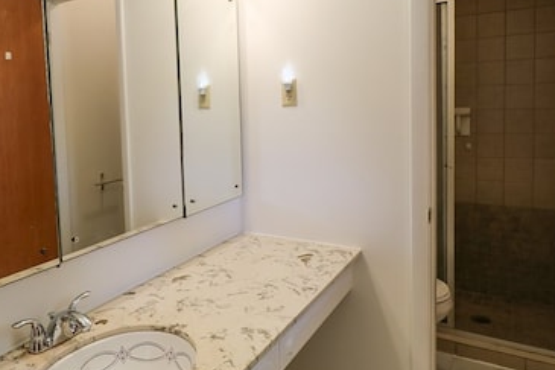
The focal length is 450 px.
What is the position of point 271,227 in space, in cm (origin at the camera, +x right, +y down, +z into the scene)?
(-4, 19, 213)

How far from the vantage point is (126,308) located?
1.41m

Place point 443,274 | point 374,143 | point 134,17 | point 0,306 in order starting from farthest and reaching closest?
point 443,274
point 374,143
point 134,17
point 0,306

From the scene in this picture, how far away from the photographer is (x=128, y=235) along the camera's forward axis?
1.52m

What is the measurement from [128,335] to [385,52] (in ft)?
4.41

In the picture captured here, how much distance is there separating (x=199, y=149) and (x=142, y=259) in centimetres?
51

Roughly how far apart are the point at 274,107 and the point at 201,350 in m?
1.15

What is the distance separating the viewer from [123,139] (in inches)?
60.3

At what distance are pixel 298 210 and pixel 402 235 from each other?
43 cm

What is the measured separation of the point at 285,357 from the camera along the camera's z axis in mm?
1388

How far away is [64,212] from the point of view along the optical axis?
4.22 ft

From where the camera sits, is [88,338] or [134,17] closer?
[88,338]

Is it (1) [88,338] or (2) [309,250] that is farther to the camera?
(2) [309,250]

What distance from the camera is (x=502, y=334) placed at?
294 cm

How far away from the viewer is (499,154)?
342cm

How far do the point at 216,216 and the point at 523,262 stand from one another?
7.97ft

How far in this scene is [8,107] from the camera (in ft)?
3.63

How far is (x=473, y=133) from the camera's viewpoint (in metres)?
3.46

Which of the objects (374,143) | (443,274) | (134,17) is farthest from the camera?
(443,274)

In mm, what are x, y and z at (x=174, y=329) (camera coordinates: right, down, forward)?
(-295, 401, 1284)

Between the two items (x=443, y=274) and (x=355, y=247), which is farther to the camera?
(x=443, y=274)

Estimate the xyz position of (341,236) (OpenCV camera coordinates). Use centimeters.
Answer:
(25, 21, 199)

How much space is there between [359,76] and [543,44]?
6.54 feet
